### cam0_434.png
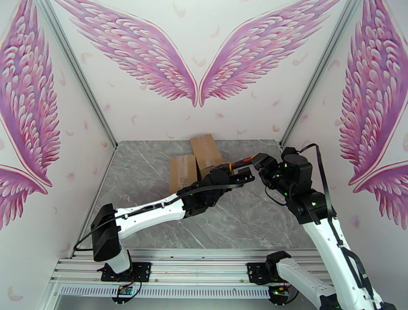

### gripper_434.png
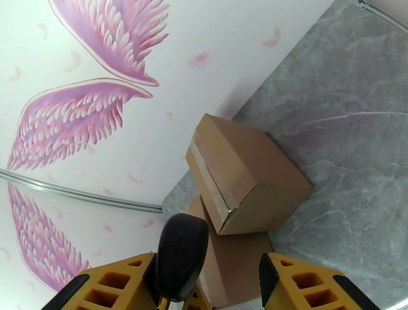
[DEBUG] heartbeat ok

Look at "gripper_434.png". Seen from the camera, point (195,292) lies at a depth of 15.6 cm.
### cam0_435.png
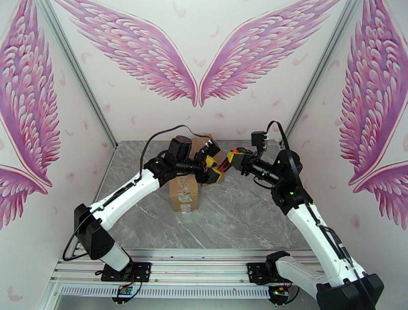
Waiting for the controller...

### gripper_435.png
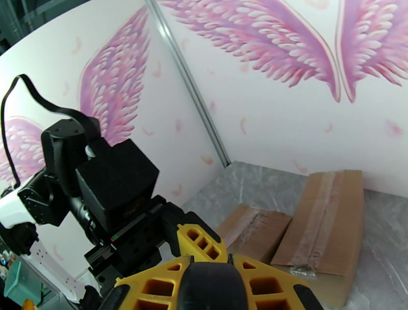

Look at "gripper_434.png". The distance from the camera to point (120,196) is 91.6 cm.
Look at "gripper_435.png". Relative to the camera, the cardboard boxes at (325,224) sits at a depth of 29.7 cm.
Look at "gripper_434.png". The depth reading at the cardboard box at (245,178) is 32.8 cm.
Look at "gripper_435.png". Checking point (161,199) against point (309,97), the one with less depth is point (161,199).
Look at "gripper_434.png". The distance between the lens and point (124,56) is 46.5 cm.
